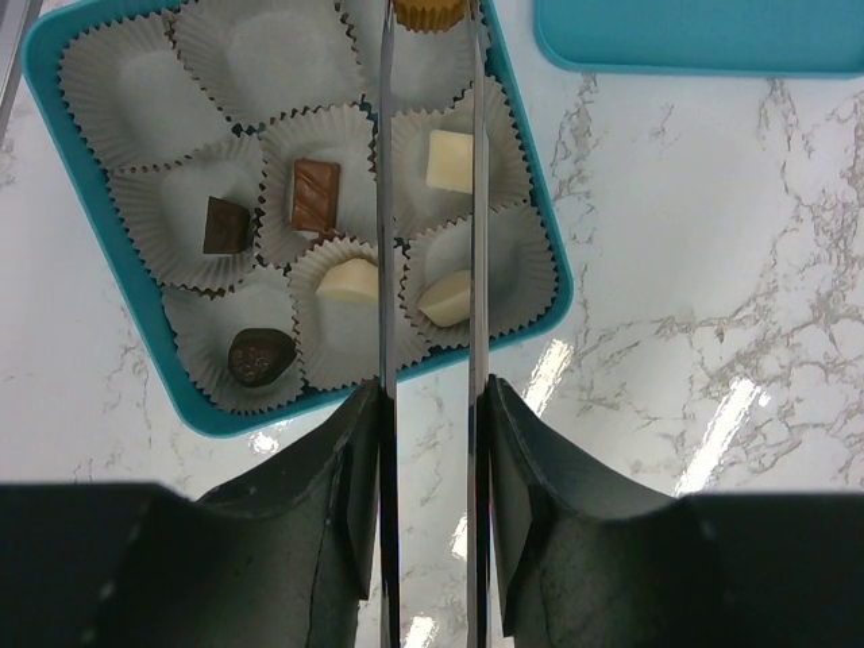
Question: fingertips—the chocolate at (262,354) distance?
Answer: Something like 148 mm.

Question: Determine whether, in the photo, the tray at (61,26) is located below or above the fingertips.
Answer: The tray at (61,26) appears above the fingertips in the photo.

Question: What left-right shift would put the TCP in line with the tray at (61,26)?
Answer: My estimate is 152 mm left.

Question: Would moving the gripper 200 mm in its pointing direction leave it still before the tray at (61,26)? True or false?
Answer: False

